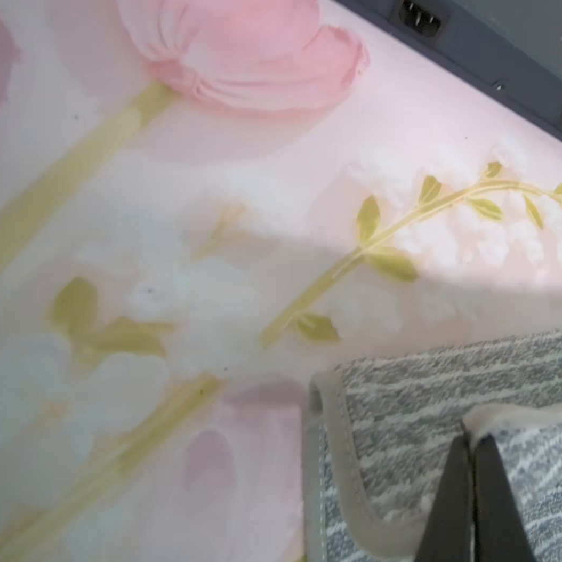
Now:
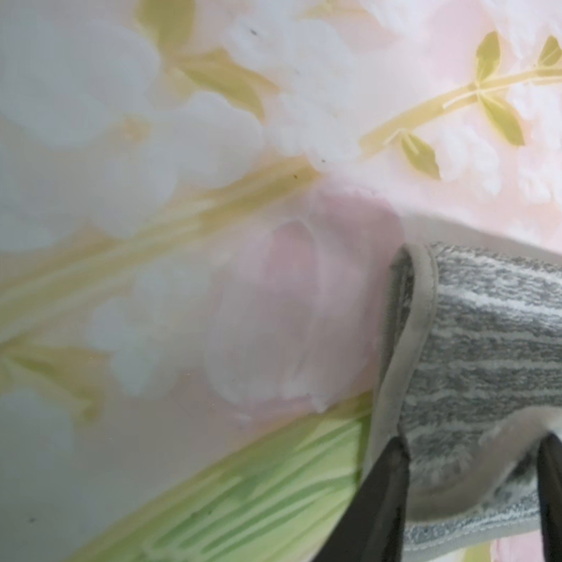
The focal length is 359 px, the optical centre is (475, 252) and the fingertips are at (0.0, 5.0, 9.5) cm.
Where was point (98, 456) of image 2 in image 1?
out of view
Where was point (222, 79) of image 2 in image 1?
[126, 339]
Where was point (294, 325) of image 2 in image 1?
[218, 522]
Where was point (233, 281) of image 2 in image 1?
[155, 503]
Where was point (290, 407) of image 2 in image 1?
out of view
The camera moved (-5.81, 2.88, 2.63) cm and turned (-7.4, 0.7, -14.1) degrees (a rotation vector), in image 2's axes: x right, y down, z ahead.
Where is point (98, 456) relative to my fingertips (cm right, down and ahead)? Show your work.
Match in image 1: out of view, so can't triangulate
Depth ≈ 9.0 cm
Right of the camera ≈ -9.5 cm
Down from the camera ≈ 4.8 cm
From the fingertips = (right, down, depth) − fingertips = (-9.5, 4.8, 9.0) − (0.0, 5.0, 9.5) = (-9.5, -0.2, -0.5) cm
Between the fingers? no
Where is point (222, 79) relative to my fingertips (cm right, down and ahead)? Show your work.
Match in image 1: (126, 339)
Lens distortion: small, but non-square pixels can throw off triangulation
Depth ≈ 10.7 cm
Right of the camera ≈ -7.5 cm
Down from the camera ≈ -4.8 cm
From the fingertips = (right, down, depth) − fingertips = (-7.5, -4.8, 10.7) − (0.0, 5.0, 9.5) = (-7.5, -9.8, 1.2) cm
Between the fingers? no
